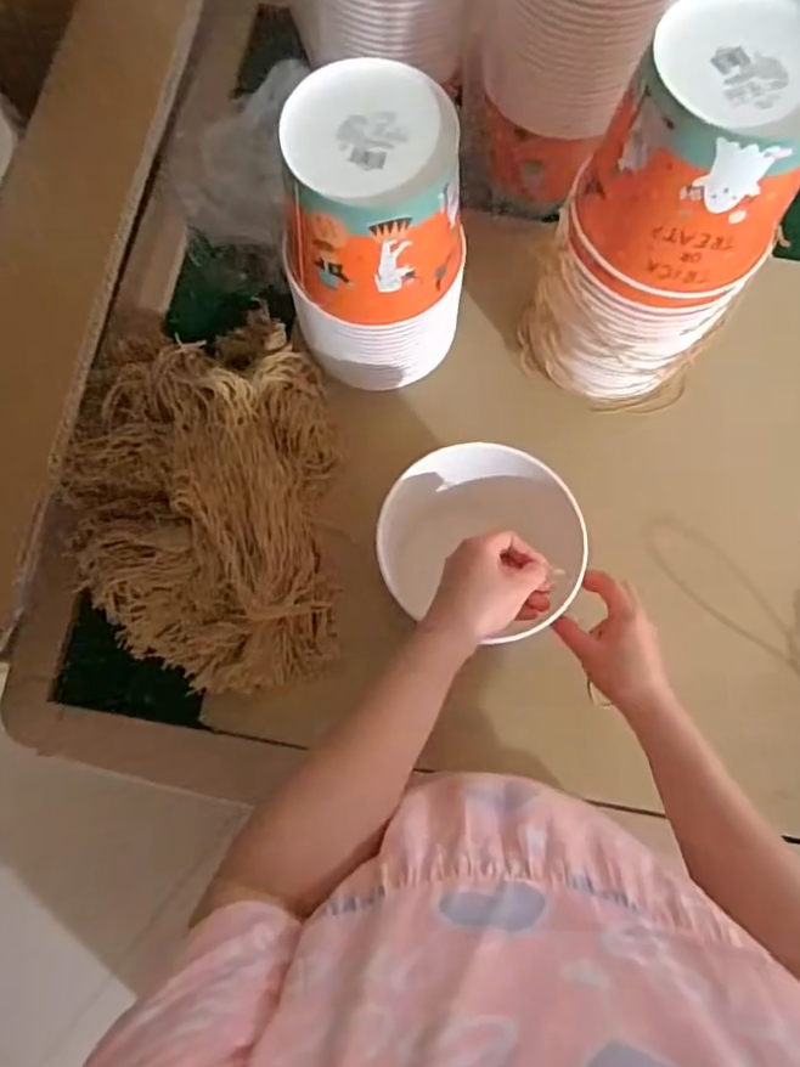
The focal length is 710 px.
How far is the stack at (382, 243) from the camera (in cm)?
63.0
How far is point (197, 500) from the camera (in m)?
0.635
